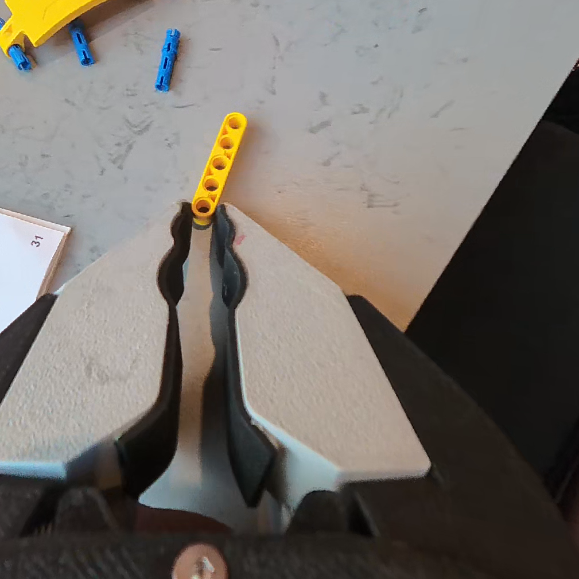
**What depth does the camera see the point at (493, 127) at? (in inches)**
6.8

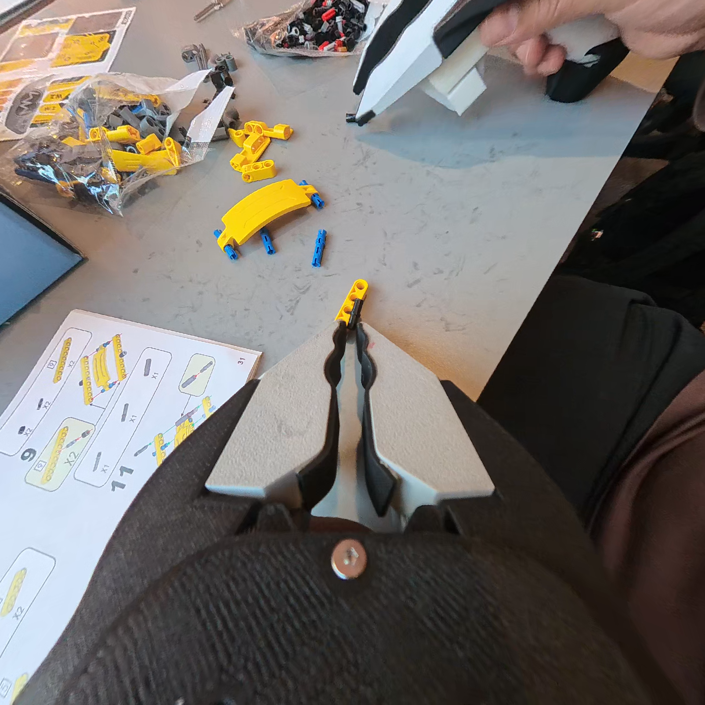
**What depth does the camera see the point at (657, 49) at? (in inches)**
6.4

